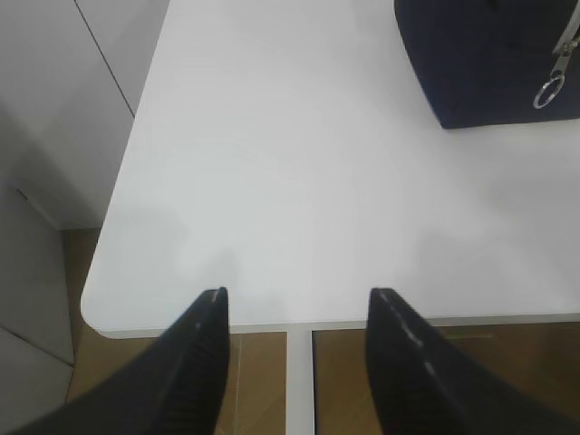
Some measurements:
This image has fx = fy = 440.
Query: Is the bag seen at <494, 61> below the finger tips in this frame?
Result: no
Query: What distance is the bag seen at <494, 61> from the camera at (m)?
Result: 0.324
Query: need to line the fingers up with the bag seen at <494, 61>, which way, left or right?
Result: right
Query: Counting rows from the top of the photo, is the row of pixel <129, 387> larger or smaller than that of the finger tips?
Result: larger
